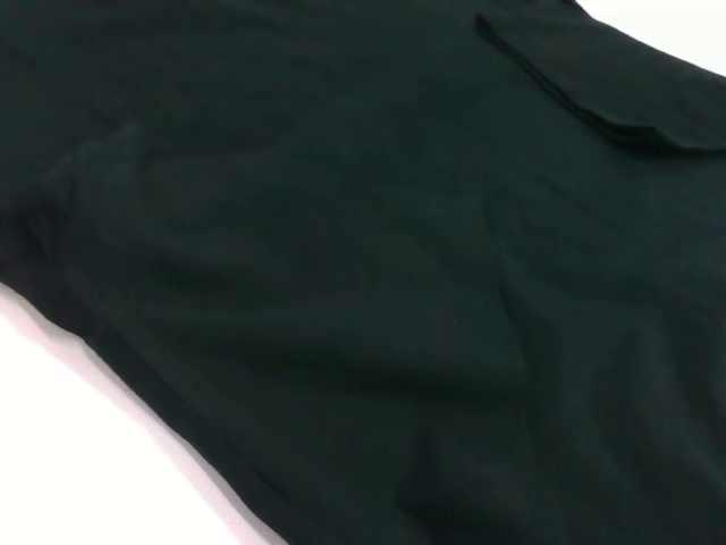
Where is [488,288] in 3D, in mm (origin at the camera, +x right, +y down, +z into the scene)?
(57, 6, 296)

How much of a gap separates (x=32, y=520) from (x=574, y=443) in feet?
0.57

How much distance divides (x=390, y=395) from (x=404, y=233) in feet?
0.30

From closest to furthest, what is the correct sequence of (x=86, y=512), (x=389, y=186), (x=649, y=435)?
(x=86, y=512) → (x=649, y=435) → (x=389, y=186)

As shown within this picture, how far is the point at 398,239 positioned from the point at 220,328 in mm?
99

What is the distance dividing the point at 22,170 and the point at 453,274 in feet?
0.61

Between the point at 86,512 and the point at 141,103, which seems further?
the point at 141,103

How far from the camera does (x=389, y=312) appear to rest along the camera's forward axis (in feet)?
0.89

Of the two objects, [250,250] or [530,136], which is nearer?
[250,250]

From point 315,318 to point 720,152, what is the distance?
288 millimetres

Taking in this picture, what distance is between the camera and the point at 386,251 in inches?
11.96

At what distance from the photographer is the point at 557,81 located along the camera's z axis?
0.43 m

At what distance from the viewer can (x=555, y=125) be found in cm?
40.4

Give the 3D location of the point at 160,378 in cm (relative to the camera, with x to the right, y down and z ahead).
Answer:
(-6.6, 3.5, 23.5)

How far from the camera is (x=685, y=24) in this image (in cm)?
56.1

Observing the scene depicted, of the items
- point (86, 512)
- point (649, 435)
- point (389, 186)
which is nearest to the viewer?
point (86, 512)

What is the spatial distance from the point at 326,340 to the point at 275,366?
2.0cm

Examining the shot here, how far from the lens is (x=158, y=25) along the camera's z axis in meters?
0.39

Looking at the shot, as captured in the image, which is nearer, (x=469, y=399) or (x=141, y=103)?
(x=469, y=399)

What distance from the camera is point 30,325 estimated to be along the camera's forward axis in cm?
24.1

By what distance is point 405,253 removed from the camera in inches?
12.00

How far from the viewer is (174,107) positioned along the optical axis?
351 mm

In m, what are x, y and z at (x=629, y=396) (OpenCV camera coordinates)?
(0.104, 0.046, 0.265)
